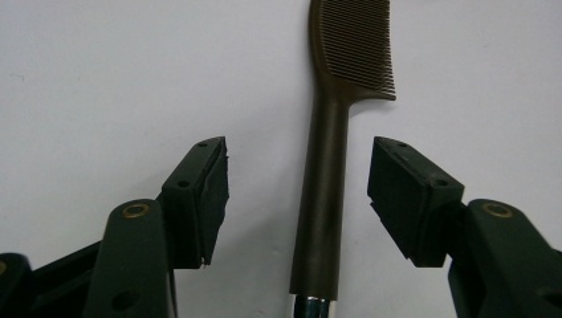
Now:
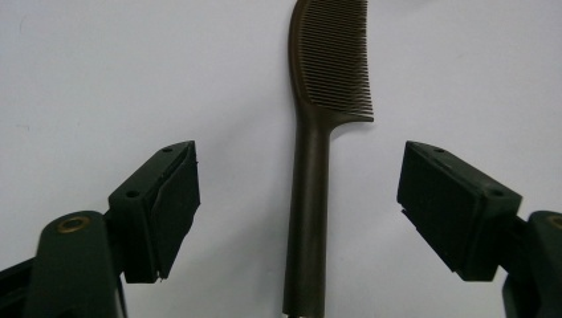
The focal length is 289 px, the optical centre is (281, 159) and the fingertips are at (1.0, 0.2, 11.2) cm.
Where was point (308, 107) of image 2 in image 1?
[327, 78]
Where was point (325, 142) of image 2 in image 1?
[344, 114]
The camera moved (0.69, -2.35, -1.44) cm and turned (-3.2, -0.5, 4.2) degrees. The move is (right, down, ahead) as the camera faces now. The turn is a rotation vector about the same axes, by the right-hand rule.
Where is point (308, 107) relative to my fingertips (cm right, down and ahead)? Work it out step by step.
In image 1: (327, 78)
Lens distortion: small
With the camera's turn undone = (327, 78) rotated by (3.2, 0.5, -4.2) degrees = (324, 57)
Shift in y = 57 - 107 = -50 px
Pixels from centre = 57 - 159 = -102 px
Depth = (focal length * move down - pixels from centre * move ahead) / shift = (289 * (-2.35) - (-102) * (-1.44)) / (-50) = (-679.15 - 146.88) / (-50) = -826.03 / (-50) = 16.5 cm
Right of the camera = (x - centre x) * depth / focal length = (308 - 281) * 16.5 / 289 = 1.5 cm
Down from the camera = (y - centre y) * depth / focal length = (107 - 159) * 16.5 / 289 = -3.0 cm
From the fingertips = (right, down, depth) - fingertips = (1.5, -3.0, 16.5) - (1.0, 0.2, 11.2) = (0.5, -3.2, 5.3) cm
Would the fingertips close on that exact spot? no
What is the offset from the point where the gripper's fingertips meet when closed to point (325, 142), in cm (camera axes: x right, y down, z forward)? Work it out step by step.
In image 1: (344, 114)
Lens distortion: small
With the camera's turn undone = (344, 114) rotated by (3.2, 0.5, -4.2) degrees = (343, 93)
Shift in y = 93 - 142 = -49 px
Pixels from centre = 93 - 159 = -66 px
Depth = (focal length * move down - pixels from centre * move ahead) / shift = (289 * (-2.35) - (-66) * (-1.44)) / (-49) = (-679.15 - 95.04) / (-49) = -774.19 / (-49) = 15.8 cm
Right of the camera = (x - centre x) * depth / focal length = (325 - 281) * 15.8 / 289 = 2.4 cm
Down from the camera = (y - centre y) * depth / focal length = (142 - 159) * 15.8 / 289 = -0.9 cm
From the fingertips = (right, down, depth) - fingertips = (2.4, -0.9, 15.8) - (1.0, 0.2, 11.2) = (1.4, -1.1, 4.6) cm
Would the fingertips close on that exact spot? no
